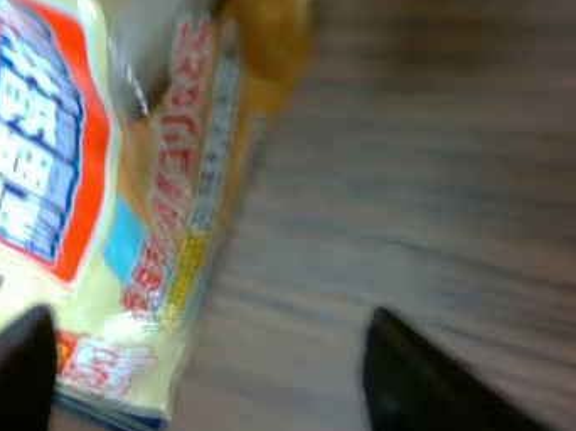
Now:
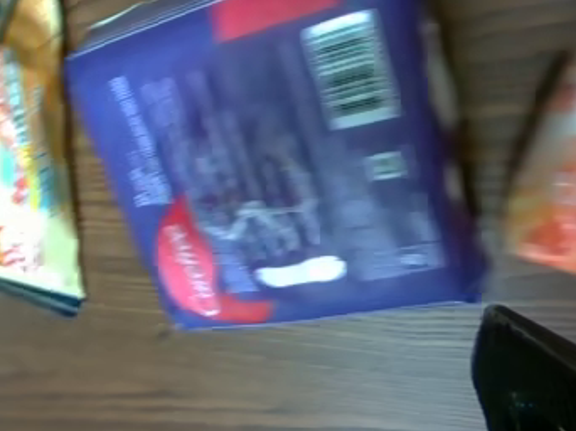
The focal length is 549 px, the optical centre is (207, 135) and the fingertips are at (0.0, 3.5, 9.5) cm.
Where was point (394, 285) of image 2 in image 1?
out of view
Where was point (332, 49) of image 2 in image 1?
out of view
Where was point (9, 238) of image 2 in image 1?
[93, 350]
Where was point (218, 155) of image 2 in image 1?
out of view
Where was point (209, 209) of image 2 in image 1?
out of view
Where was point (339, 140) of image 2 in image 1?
out of view
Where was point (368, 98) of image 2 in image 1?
out of view
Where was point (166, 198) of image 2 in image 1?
out of view
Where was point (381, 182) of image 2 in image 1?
out of view
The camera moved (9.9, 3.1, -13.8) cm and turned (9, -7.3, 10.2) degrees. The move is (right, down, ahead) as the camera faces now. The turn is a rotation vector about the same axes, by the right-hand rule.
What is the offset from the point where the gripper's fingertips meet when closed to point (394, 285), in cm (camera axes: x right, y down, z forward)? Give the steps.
In image 1: out of view, so can't triangulate
Estimated depth ≈ 17.8 cm
Right of the camera = (x − centre x) × depth ÷ focal length = (394 − 207) × 17.8 ÷ 549 = 6.1 cm
Down from the camera = (y − centre y) × depth ÷ focal length = (285 − 135) × 17.8 ÷ 549 = 4.9 cm
From the fingertips = (right, down, depth) − fingertips = (6.1, 4.9, 17.8) − (0.0, 3.5, 9.5) = (6.1, 1.4, 8.3) cm
Would closing now pinch that exact spot? no
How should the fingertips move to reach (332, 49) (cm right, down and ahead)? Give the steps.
In image 1: out of view, so can't triangulate
Estimated depth ≈ 15.8 cm
Right of the camera = (x − centre x) × depth ÷ focal length = (332 − 207) × 15.8 ÷ 549 = 3.6 cm
Down from the camera = (y − centre y) × depth ÷ focal length = (49 − 135) × 15.8 ÷ 549 = -2.5 cm
From the fingertips = (right, down, depth) − fingertips = (3.6, -2.5, 15.8) − (0.0, 3.5, 9.5) = (3.6, -6.0, 6.3) cm
Would closing now pinch that exact spot? no
